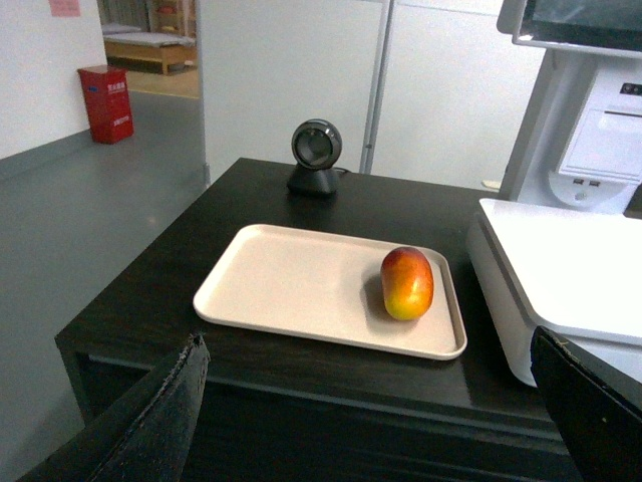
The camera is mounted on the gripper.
**Point <546, 19> further away than point <573, 206>? Return JSON.**
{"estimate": false}

**Which is farther from the spot the photo was taken from, point <159, 405> or point <92, 383>? Return JSON.**
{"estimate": "point <92, 383>"}

**Please compare point <609, 435> and point <192, 287> and say which is nearer to the camera. Return JSON.**
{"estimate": "point <609, 435>"}

**Let me know whether point <319, 285> is farther from the camera than 0.22 metres. Return JSON.**
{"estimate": true}

**What's the distance between point <159, 405> and point <609, 435>? Report lengths in meters. Round it. Return JSON.**
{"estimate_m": 0.08}

**how far away is point <546, 19> from point <573, 206>
Report lengths in meters. Round it. Return JSON.**
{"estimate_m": 0.29}

